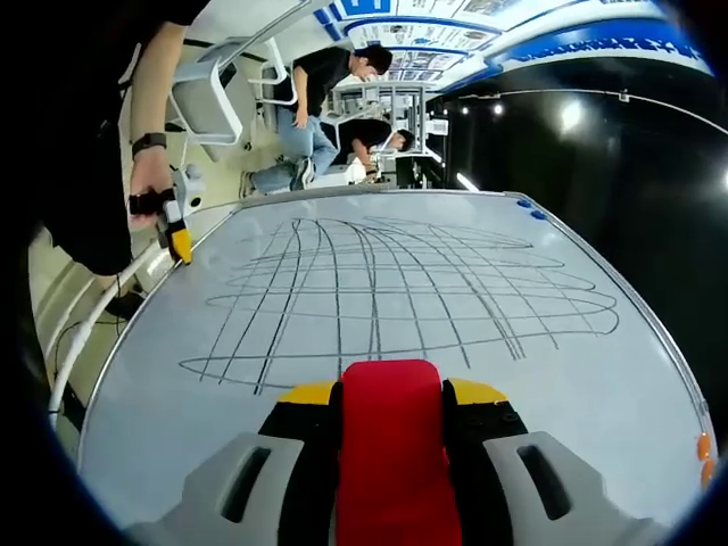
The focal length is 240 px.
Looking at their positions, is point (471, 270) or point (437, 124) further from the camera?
point (437, 124)

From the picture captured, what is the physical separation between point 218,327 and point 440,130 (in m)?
4.959

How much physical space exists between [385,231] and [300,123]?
129.3 cm

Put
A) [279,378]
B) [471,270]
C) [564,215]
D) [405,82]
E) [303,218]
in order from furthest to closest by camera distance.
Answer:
[405,82] > [564,215] > [303,218] > [471,270] > [279,378]

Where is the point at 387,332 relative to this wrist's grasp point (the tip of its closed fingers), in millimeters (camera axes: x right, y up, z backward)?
(-10, 16, -35)

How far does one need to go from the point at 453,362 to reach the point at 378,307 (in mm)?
71

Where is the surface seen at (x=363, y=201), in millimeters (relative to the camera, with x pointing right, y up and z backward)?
(-36, 122, -385)

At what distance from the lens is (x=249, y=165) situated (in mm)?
1486

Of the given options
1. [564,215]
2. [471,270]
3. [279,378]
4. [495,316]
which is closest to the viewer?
[279,378]

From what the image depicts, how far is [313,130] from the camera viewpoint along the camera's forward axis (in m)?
1.296

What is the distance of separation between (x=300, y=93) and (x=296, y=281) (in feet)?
4.415

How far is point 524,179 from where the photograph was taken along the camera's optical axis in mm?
2337

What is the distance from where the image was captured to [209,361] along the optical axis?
138 mm

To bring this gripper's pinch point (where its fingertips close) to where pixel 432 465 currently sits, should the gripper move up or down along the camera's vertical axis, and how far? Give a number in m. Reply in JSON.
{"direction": "down", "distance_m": 0.022}

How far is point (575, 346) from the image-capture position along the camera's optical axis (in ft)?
0.441

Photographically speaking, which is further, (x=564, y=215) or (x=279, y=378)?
(x=564, y=215)

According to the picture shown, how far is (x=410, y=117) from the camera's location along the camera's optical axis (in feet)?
12.625

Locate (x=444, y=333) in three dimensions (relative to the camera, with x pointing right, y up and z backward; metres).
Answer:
(0.041, -0.040, -0.159)

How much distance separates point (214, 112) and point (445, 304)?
0.876m

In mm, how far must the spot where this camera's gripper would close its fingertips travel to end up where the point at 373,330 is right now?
45

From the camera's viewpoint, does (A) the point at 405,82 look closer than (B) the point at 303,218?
No

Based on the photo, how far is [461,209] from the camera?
346mm

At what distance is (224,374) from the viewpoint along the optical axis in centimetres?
13.0

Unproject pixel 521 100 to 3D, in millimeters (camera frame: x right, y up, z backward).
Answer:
(1678, 2153, -2010)

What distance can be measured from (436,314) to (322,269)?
11.8 centimetres

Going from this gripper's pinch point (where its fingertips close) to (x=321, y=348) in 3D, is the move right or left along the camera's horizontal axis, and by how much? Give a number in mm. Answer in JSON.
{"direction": "left", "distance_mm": 54}

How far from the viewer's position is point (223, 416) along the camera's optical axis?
0.348 ft
